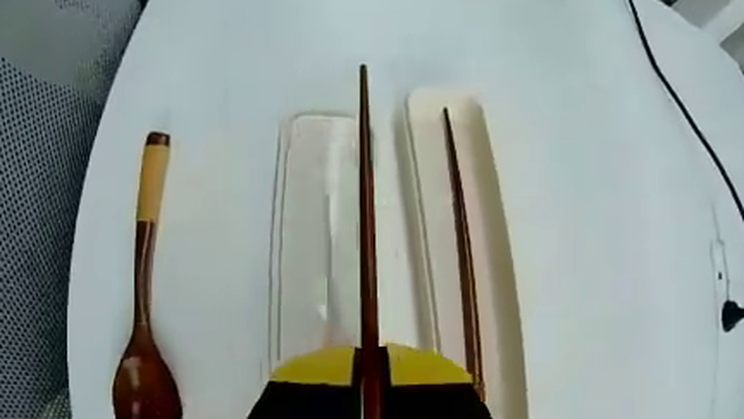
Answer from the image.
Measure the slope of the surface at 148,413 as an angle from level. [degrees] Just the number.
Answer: 14
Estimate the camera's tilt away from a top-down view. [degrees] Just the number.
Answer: 20
